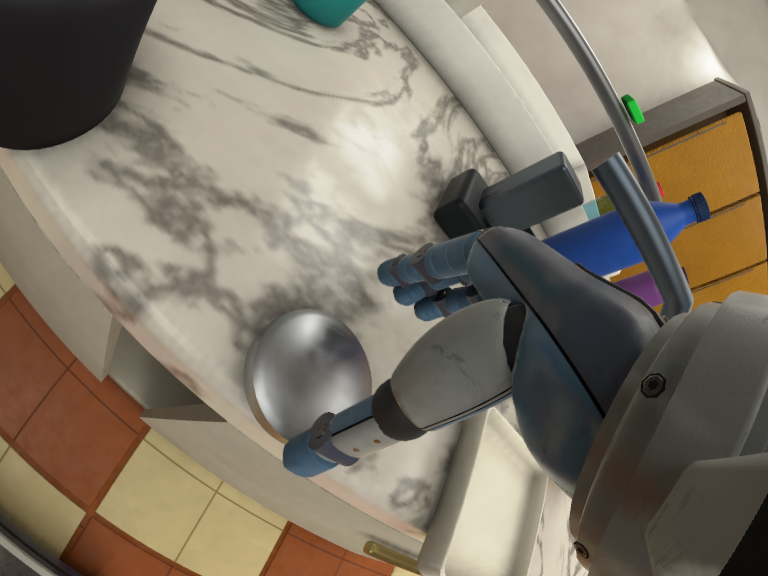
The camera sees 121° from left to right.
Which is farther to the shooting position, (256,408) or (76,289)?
(76,289)

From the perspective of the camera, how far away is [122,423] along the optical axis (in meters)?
0.69

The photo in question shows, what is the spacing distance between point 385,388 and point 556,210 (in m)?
0.24

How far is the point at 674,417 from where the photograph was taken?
0.108ft

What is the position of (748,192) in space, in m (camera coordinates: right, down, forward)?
(2.433, -0.637, 1.482)

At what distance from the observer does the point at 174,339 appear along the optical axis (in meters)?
0.14

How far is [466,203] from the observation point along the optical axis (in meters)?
0.29

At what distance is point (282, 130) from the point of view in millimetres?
213

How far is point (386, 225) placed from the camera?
258 mm

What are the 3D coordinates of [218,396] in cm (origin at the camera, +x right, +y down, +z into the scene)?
(-7.5, 4.9, 14.8)

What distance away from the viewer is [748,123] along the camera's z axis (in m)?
1.30

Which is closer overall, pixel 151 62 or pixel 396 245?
pixel 151 62

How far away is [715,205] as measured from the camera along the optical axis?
167.0 cm

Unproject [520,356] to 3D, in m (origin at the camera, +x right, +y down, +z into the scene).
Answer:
(0.028, 0.014, 0.071)

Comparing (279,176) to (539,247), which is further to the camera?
(279,176)

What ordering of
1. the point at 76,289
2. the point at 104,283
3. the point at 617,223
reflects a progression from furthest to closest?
the point at 617,223
the point at 76,289
the point at 104,283

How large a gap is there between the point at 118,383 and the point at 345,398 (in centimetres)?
83.1

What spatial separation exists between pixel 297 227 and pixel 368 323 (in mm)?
70

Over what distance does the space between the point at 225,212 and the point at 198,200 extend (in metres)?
0.02

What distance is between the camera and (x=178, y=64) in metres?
0.17

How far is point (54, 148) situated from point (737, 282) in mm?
3403

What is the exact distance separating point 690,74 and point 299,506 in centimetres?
326.1

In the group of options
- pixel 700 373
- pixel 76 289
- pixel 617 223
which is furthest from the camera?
pixel 617 223
